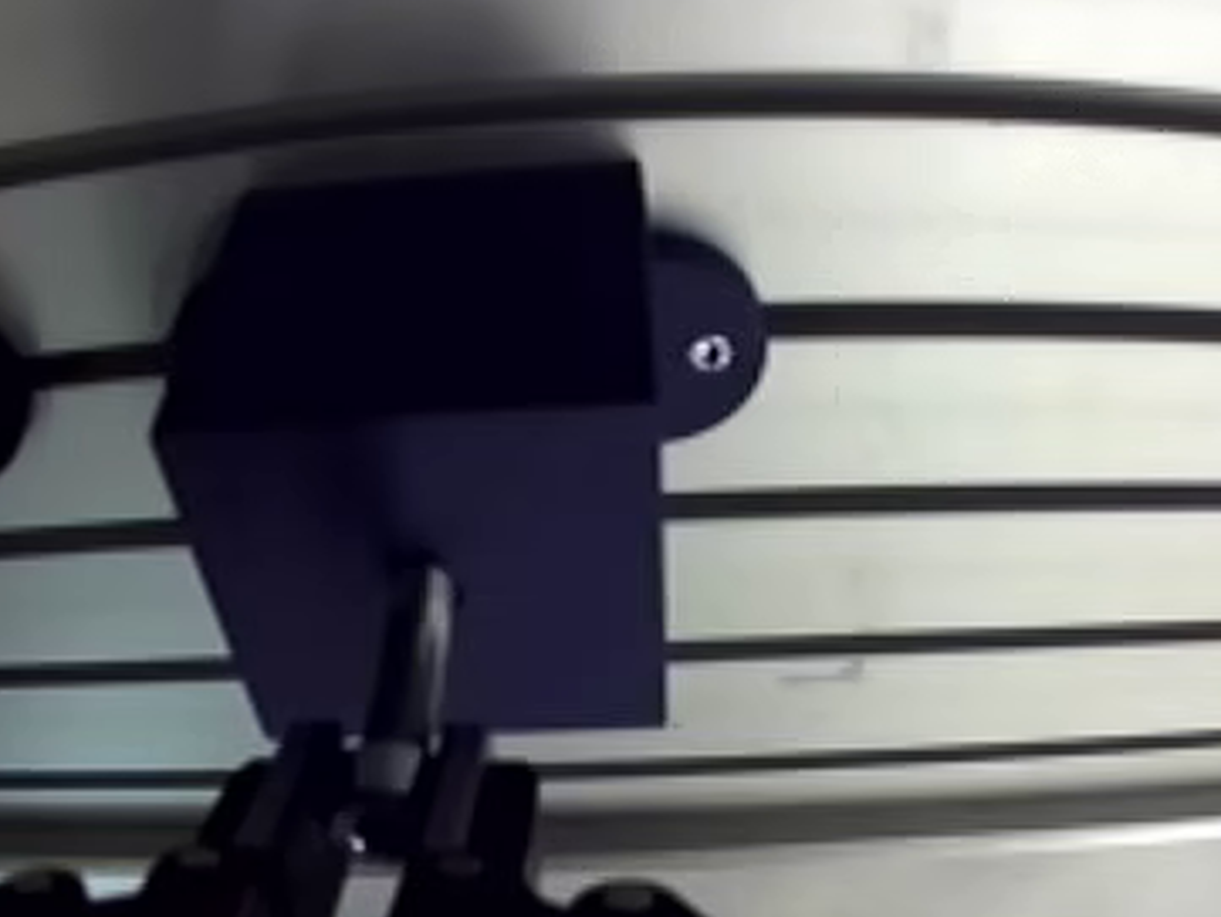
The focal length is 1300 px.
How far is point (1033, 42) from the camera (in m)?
0.201
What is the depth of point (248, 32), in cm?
19.8
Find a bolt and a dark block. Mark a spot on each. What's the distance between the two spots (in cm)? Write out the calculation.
Bolt: pixel (711, 353), depth ≈ 24.2 cm
Dark block: pixel (410, 421), depth ≈ 17.8 cm
Gap in the image plane ≈ 5.2 cm
Depth gap = 24.2 − 17.8 = 6.4 cm
Distance = √(gap in the image plane² + depth gap²) = √(5.2² + 6.4²) = 8.2 cm
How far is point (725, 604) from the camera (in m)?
0.312
